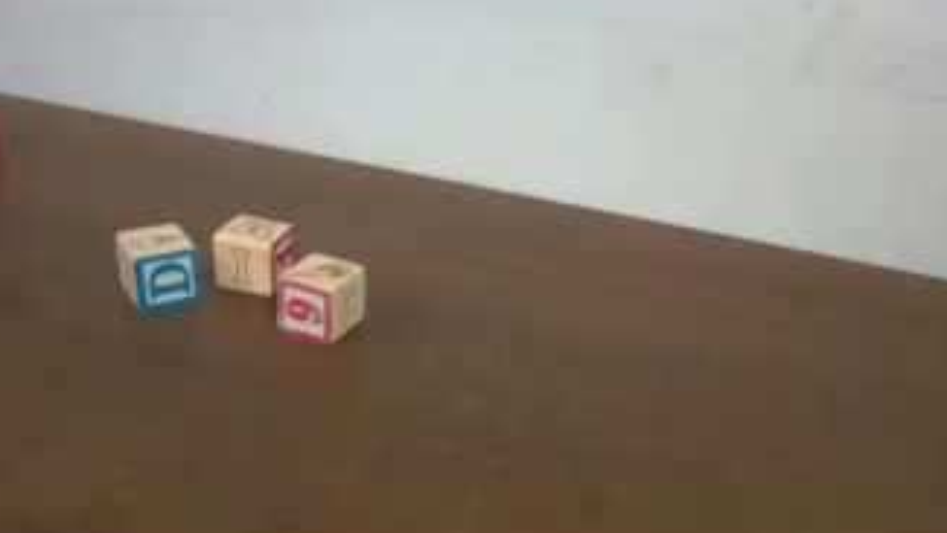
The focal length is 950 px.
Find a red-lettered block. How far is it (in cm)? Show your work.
Location: (321, 289)
Edges: (320, 254), (320, 342)
Size in pixels = 342 - 254 = 88 px
Real size: about 4.2 cm
Depth = focal length * real size / size in pixels = 950 * 4.2 / 88 = 45.3 cm
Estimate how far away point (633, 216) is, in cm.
64.5
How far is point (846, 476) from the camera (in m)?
0.421
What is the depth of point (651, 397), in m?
0.457
